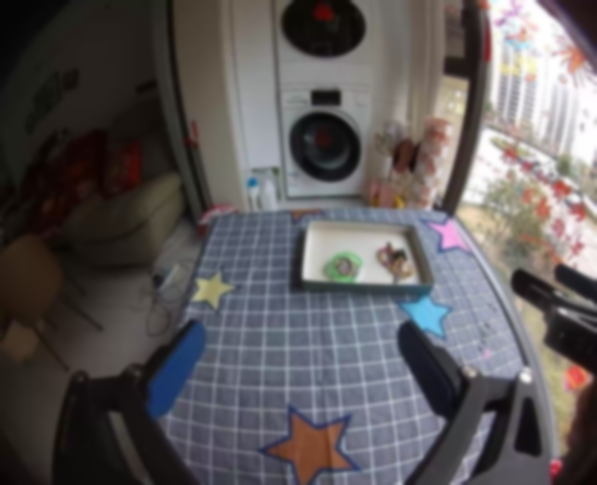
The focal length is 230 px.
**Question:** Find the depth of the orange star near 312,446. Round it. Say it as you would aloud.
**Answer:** Twenty-six centimetres.

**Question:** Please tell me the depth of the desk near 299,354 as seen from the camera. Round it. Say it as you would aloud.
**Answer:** Thirty-eight centimetres.

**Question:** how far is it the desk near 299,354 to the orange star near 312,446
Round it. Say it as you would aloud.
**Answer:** Seventeen centimetres.

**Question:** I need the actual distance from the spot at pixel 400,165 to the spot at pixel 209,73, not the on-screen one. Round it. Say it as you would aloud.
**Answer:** One hundred twenty-three centimetres.

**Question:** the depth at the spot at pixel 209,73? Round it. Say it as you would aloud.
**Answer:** Eighty-three centimetres.

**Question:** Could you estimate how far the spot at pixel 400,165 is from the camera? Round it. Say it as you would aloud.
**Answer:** One hundred twenty-seven centimetres.

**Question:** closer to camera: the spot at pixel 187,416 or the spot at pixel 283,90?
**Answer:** The spot at pixel 187,416.

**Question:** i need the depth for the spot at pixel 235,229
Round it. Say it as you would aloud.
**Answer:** Sixty-four centimetres.

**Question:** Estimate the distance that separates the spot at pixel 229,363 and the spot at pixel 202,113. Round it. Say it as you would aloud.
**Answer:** One hundred twenty centimetres.

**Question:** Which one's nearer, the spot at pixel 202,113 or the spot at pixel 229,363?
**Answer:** The spot at pixel 229,363.

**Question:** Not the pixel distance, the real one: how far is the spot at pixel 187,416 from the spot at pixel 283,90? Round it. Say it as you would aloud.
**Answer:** One hundred fifty-seven centimetres.

